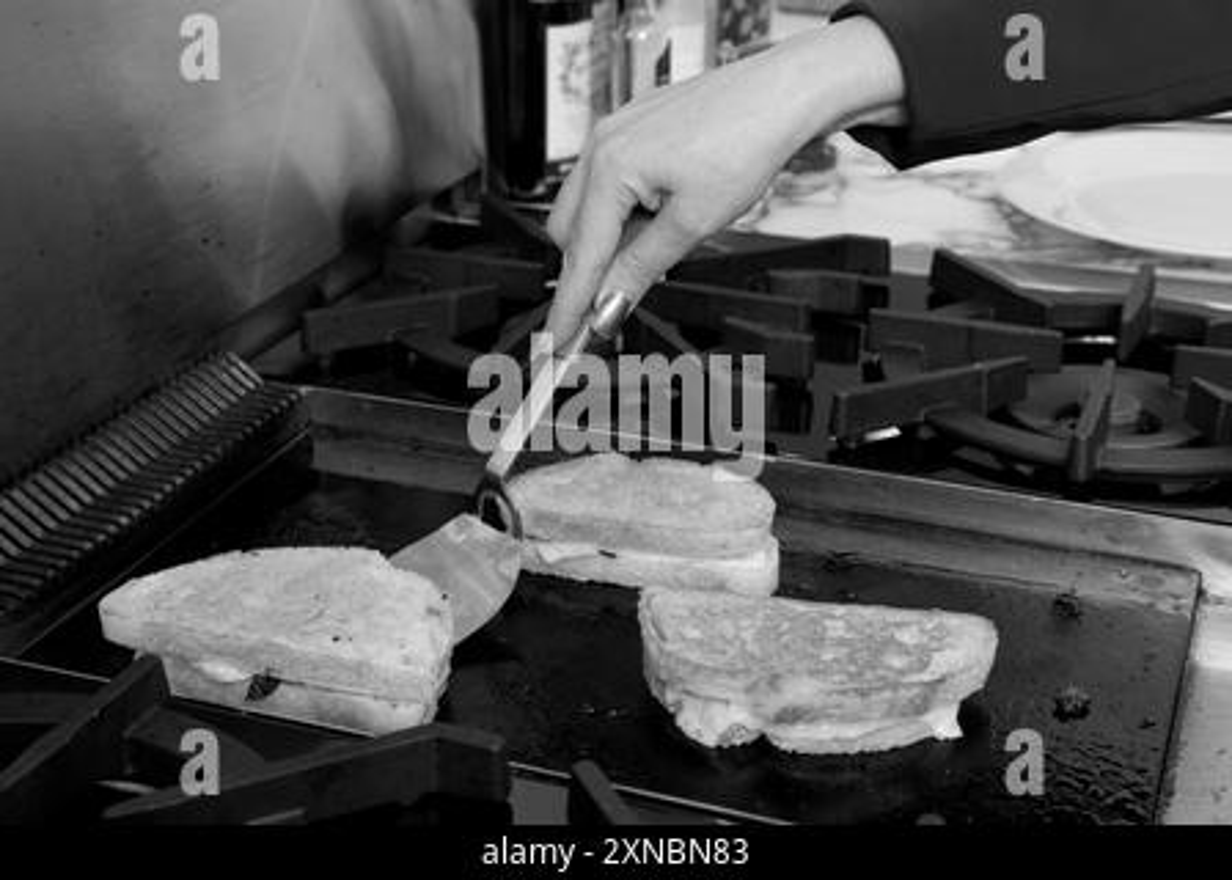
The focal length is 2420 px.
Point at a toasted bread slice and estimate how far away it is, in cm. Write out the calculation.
Pixel: (809, 669)
Edge pixels: (647, 661), (985, 677)
Span in the image = sqrt((985 - 647)**2 + (677 - 661)**2) = 338 px
Real span ~ 12.2 cm
Distance from the camera = focal length * real span / span in the image = 2420 * 12.2 / 338 = 87.3 cm
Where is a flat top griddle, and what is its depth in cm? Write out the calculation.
Pixel: (639, 746)
Edge pixels: (45, 639), (1167, 730)
Span in the image = sqrt((1167 - 45)**2 + (730 - 639)**2) = 1126 px
Real span ~ 42.0 cm
Distance from the camera = focal length * real span / span in the image = 2420 * 42.0 / 1126 = 90.3 cm
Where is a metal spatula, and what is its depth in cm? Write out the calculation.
Pixel: (471, 537)
Edge pixels: (455, 642), (606, 295)
Span in the image = sqrt((606 - 455)**2 + (642 - 295)**2) = 378 px
Real span ~ 14.9 cm
Distance from the camera = focal length * real span / span in the image = 2420 * 14.9 / 378 = 95.4 cm
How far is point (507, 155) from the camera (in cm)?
138.8
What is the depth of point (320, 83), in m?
1.198
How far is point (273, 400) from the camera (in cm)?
106.7
